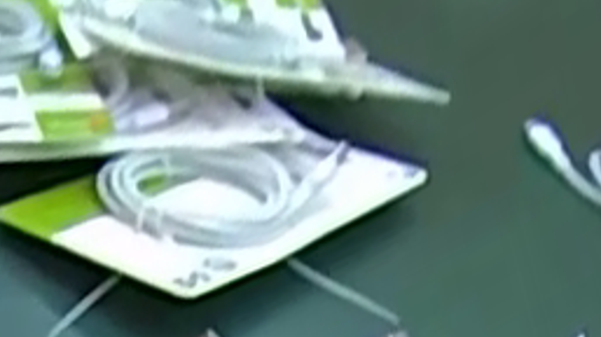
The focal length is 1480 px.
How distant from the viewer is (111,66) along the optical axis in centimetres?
59.8

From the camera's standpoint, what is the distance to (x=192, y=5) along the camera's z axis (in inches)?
25.20

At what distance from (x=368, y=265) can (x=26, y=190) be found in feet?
0.448

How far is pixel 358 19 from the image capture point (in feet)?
2.449

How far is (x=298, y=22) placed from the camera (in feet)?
2.292

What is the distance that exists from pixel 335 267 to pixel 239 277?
51 mm

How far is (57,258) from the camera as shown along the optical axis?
541 mm

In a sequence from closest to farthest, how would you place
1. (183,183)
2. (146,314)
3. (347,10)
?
(146,314) < (183,183) < (347,10)

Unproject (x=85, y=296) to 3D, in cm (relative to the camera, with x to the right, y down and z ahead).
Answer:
(-7.7, 4.6, 52.6)

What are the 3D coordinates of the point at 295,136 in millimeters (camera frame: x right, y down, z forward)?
(-2, -13, 605)

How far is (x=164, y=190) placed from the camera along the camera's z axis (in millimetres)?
578

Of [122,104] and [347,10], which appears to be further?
[347,10]

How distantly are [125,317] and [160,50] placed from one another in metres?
0.123

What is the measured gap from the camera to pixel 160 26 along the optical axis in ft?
1.998

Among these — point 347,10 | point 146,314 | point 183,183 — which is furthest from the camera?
point 347,10

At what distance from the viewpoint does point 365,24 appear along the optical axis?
75.0 centimetres

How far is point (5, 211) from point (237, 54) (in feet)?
0.400

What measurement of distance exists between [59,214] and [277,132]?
0.329 ft

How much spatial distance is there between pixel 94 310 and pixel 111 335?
0.043ft

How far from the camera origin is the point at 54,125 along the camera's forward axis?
563 mm

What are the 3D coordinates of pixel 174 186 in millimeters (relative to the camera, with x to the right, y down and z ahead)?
(-50, 7, 582)

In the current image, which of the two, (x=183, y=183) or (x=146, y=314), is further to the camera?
(x=183, y=183)
